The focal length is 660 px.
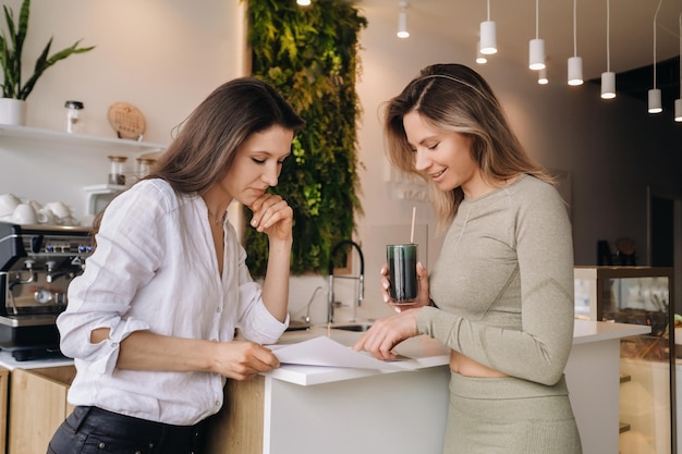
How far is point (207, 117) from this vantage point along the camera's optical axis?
53.9 inches

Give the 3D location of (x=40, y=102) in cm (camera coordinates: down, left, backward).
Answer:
(-60, 146, -322)

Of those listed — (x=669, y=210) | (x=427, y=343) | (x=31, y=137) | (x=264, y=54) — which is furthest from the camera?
(x=669, y=210)

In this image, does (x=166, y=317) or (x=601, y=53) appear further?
(x=601, y=53)

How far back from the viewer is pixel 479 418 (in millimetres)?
1483

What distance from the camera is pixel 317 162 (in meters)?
4.32

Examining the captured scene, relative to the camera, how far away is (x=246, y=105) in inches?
54.6

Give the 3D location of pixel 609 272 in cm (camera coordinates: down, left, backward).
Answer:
(20, -118, -290)

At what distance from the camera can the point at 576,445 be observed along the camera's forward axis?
4.76 ft

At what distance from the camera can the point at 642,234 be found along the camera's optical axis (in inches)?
314

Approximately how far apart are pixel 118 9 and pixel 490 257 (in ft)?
9.33

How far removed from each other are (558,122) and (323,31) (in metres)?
3.31

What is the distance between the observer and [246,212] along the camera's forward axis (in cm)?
396

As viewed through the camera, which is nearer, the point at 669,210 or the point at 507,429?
the point at 507,429

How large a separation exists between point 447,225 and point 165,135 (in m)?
2.37

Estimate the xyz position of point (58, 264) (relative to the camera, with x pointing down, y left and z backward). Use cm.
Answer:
(15, 114, -268)

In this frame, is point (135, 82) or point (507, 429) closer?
point (507, 429)

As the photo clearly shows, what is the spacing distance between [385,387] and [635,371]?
6.47 ft

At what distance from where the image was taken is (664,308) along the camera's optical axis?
10.5 feet

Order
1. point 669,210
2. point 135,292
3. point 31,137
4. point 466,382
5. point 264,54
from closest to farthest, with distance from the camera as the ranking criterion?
1. point 135,292
2. point 466,382
3. point 31,137
4. point 264,54
5. point 669,210

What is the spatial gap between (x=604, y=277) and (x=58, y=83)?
274 centimetres

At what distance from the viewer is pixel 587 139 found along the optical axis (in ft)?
23.5

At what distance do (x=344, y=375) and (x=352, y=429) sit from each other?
20cm
